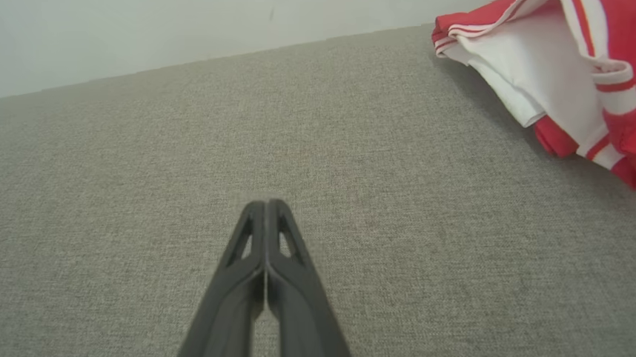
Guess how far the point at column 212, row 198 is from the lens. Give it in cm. It's 20.7 cm away.
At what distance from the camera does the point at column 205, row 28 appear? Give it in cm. It's 54.7 cm away.
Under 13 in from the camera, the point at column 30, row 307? yes
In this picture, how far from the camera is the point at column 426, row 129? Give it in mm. It's 234 mm away.
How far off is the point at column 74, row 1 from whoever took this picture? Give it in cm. 51.2 cm from the camera.
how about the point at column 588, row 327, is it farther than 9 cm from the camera yes
